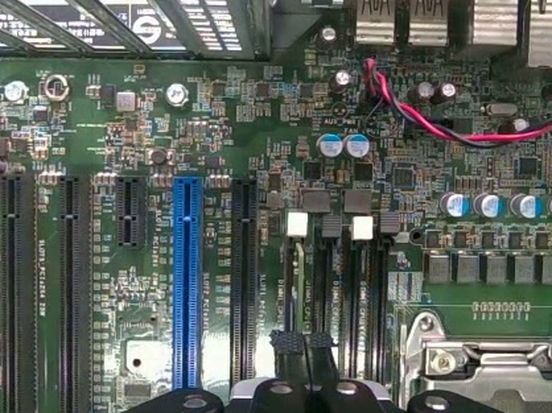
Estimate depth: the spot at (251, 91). 18.8 centimeters
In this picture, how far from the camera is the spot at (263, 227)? 19.1 centimeters
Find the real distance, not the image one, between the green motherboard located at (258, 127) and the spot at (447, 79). 7.1 centimeters
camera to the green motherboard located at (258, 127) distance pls 18.9 centimeters
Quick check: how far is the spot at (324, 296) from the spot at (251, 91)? 7.9 centimeters
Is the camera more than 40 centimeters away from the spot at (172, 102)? nope
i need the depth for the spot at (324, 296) 19.2 centimeters
